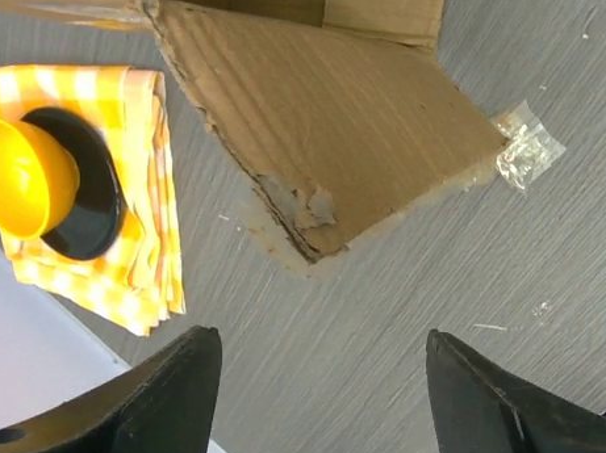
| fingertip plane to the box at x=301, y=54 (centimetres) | 7.2 |
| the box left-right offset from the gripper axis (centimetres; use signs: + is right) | -0.6 |
